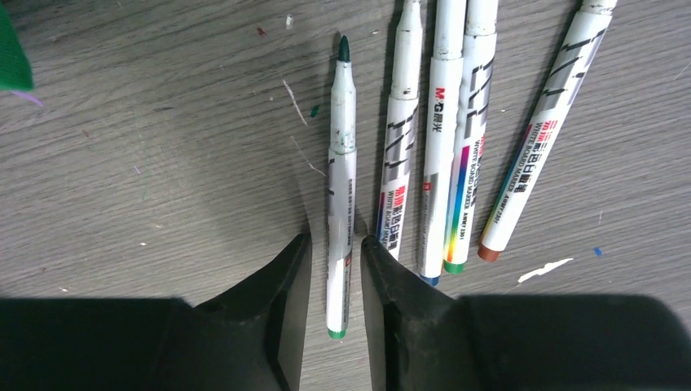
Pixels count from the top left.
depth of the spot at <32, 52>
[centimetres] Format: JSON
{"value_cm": 10.2}

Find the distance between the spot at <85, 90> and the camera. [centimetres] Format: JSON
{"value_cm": 10.9}

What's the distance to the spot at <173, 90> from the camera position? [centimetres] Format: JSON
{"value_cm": 11.2}

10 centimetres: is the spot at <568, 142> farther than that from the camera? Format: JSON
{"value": true}

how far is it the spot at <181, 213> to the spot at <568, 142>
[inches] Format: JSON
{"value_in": 6.1}

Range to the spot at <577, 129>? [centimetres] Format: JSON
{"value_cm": 13.6}

